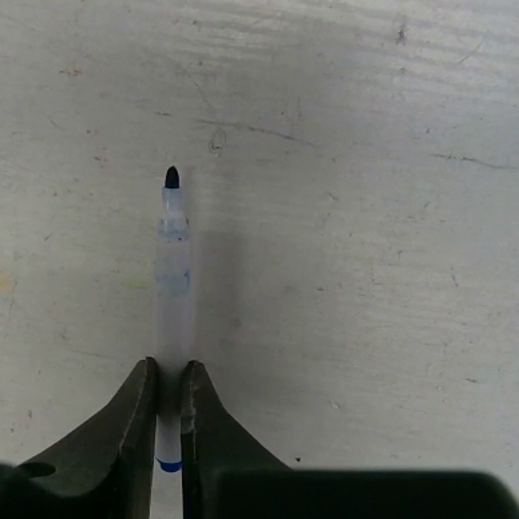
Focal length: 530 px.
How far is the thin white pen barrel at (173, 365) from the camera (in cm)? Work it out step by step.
True span: about 7.8 cm
Edge pixels: (173, 189), (173, 470)
Span in the image = 470 - 189 = 281 px
Distance = focal length * true span / span in the image = 530 * 7.8 / 281 = 14.7 cm
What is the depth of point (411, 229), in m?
0.131
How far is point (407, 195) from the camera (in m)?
0.128
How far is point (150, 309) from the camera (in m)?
0.152
